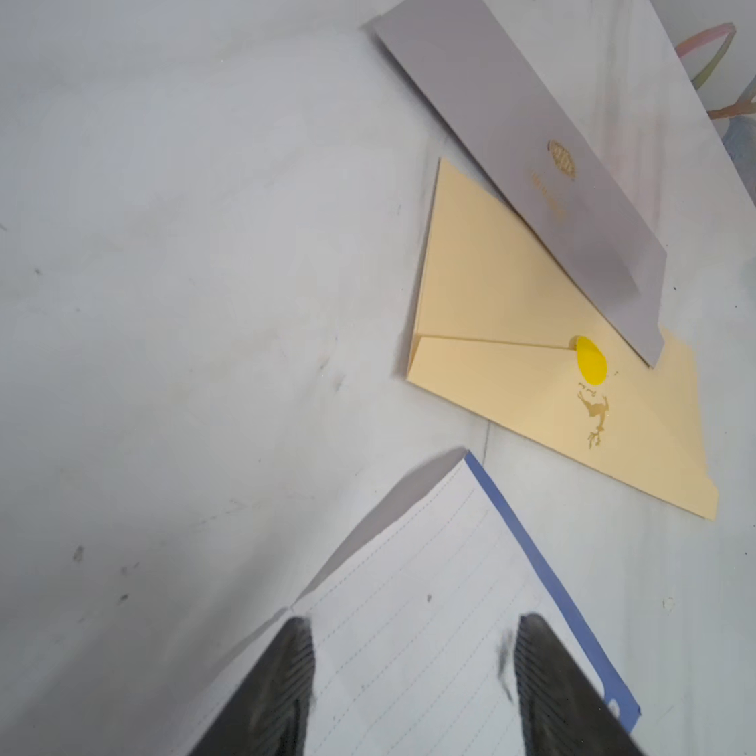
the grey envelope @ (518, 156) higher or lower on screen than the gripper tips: higher
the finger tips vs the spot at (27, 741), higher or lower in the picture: higher
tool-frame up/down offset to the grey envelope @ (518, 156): up: 8 centimetres
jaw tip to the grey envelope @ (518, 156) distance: 23 centimetres
